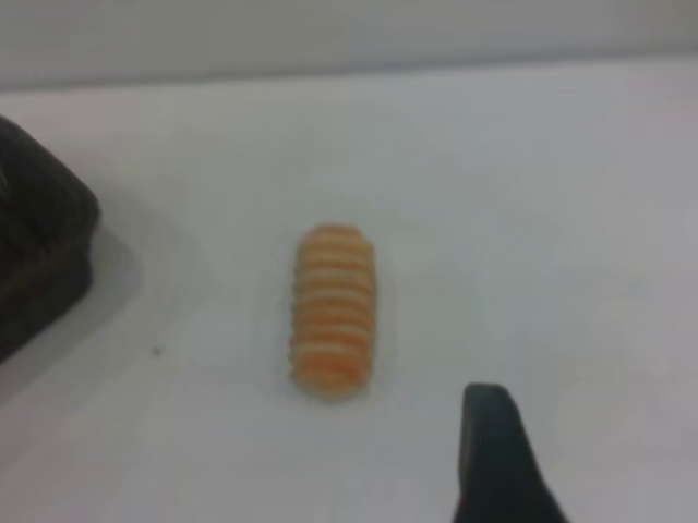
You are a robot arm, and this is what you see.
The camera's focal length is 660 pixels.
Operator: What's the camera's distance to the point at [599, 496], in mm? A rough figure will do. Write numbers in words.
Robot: Four hundred twenty millimetres
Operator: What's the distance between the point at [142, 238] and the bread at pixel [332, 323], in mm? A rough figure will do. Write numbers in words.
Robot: Two hundred twenty-one millimetres
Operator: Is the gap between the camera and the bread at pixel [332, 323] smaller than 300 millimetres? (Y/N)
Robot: N
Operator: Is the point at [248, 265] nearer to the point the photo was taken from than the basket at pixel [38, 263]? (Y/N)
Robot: N
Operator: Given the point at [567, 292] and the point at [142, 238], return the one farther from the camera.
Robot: The point at [142, 238]
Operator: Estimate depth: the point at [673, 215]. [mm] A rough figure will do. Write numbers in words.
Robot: Five hundred forty-four millimetres
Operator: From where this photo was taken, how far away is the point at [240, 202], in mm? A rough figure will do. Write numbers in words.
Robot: Six hundred five millimetres
